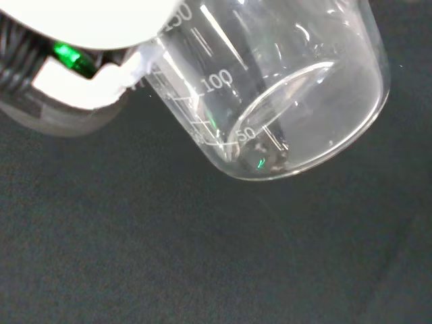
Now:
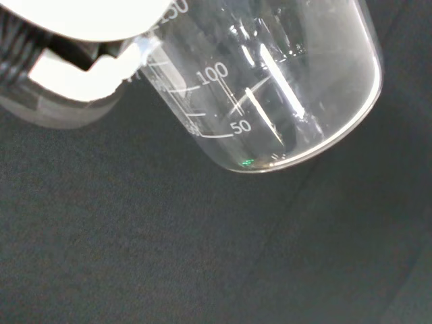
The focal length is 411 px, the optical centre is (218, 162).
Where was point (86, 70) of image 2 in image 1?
[90, 78]
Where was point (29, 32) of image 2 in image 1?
[33, 40]
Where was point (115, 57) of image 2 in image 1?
[119, 65]
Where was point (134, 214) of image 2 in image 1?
[171, 277]
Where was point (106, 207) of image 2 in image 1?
[141, 265]
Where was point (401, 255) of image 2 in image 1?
out of view
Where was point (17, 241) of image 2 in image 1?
[43, 295]
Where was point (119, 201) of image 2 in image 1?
[154, 259]
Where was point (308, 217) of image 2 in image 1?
[391, 302]
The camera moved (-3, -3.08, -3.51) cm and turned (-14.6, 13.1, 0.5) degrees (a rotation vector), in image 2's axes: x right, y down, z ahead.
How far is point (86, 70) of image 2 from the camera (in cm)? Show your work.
Same point in image 1: (90, 78)
Lens distortion: small
Without the rotation = (90, 78) rotated by (14.6, -13.1, -0.5) degrees = (-45, -56)
Shift in x = -45 - 86 = -131 px
Pixels from centre = -45 - 218 = -263 px
Depth = (focal length * move right - pixels from centre * move ahead) / shift = (411 * (-3) - (-263) * (-3.51)) / (-131) = (-1233 - 923.13) / (-131) = -2156.13 / (-131) = 16.5 cm
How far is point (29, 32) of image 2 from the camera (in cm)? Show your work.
Same point in image 1: (33, 40)
Lens distortion: small
Without the rotation = (33, 40) rotated by (14.6, -13.1, -0.5) degrees = (-134, -116)
Shift in x = -134 - 29 = -163 px
Pixels from centre = -134 - 218 = -352 px
Depth = (focal length * move right - pixels from centre * move ahead) / shift = (411 * (-3) - (-352) * (-3.51)) / (-163) = (-1233 - 1235.52) / (-163) = -2468.52 / (-163) = 15.1 cm
